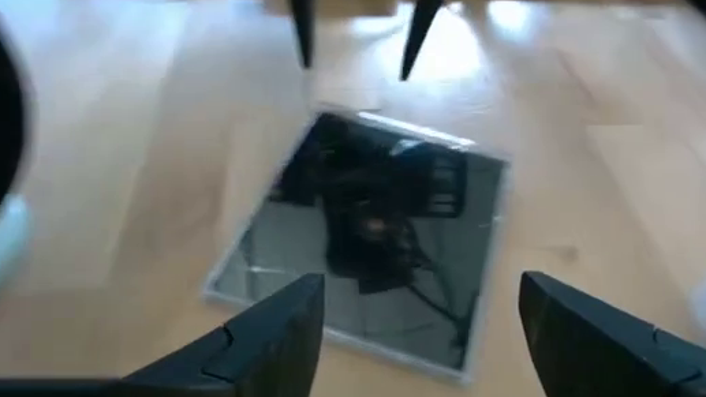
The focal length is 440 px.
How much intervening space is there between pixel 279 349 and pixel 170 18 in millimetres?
358

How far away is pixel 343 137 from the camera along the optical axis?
28.2 cm

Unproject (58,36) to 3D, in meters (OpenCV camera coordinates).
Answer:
(-0.217, -0.119, 0.346)

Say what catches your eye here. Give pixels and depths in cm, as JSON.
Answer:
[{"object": "case", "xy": [369, 235], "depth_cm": 23.4}]

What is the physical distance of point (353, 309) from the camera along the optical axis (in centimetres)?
20.7

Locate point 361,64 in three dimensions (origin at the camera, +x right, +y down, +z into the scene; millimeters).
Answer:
(7, -98, 330)

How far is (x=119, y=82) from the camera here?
12.28 inches

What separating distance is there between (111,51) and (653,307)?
0.38 metres

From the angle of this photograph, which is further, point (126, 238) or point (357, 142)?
point (357, 142)

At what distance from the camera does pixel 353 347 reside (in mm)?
195

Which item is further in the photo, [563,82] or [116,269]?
[563,82]

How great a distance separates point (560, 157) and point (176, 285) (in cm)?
23.3

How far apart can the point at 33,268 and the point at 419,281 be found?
185 millimetres

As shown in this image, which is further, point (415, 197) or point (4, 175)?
point (415, 197)

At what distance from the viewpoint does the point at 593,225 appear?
0.786ft

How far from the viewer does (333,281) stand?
21.6 centimetres

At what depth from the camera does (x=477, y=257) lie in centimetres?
22.5

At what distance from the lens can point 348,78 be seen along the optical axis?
31.9 cm
